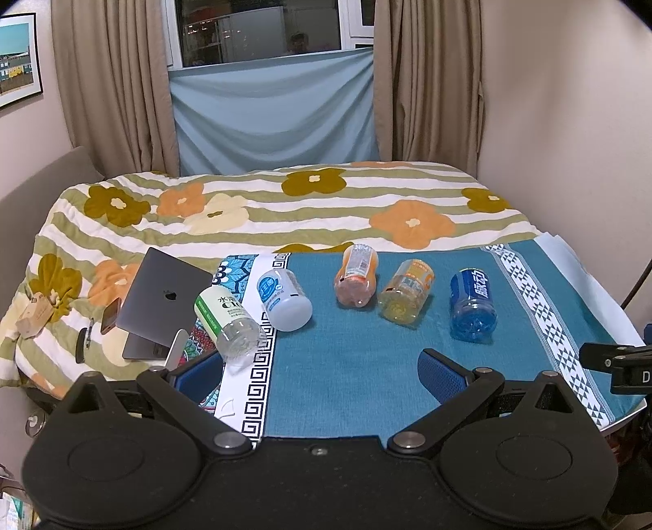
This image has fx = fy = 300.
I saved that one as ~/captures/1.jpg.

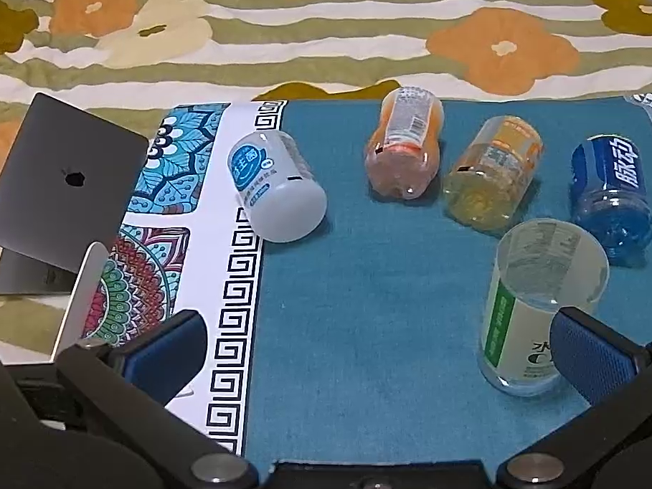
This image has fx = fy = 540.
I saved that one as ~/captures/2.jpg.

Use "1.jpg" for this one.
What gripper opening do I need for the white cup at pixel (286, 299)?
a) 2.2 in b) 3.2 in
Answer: a
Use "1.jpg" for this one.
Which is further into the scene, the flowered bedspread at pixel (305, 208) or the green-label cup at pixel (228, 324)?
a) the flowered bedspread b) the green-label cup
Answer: a
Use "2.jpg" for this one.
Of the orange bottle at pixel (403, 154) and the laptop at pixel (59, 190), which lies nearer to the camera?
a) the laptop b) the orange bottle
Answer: b
